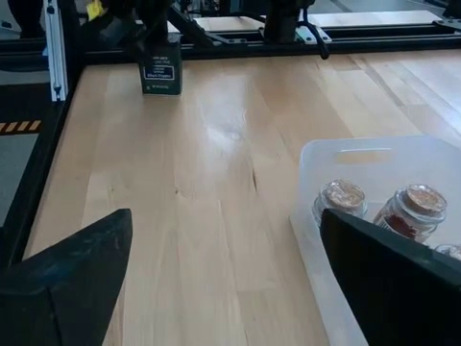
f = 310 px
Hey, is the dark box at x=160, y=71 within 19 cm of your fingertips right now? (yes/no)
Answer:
no
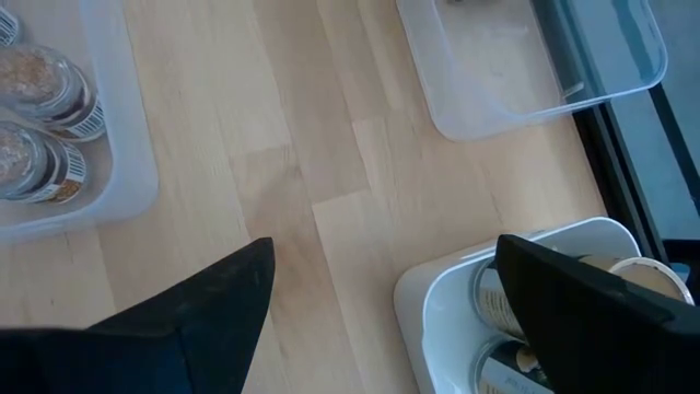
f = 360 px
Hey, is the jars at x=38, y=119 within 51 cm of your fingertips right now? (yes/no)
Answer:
yes
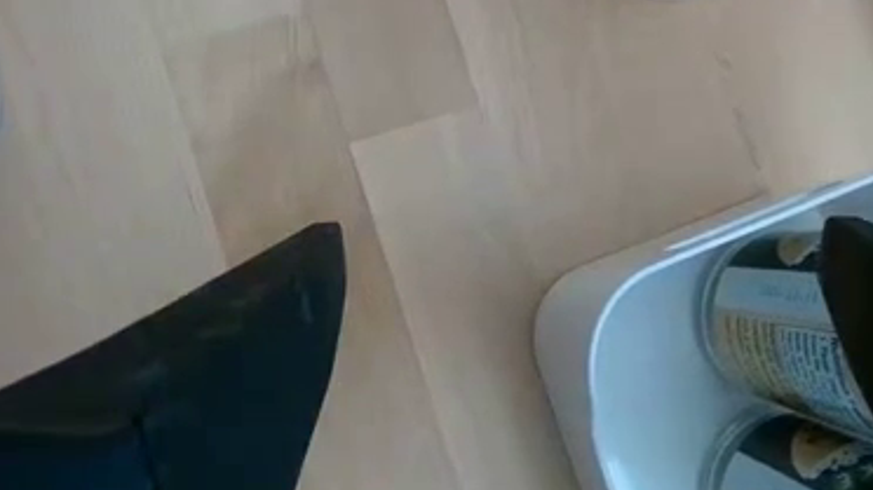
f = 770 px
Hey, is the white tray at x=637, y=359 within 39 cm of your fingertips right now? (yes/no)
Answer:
yes
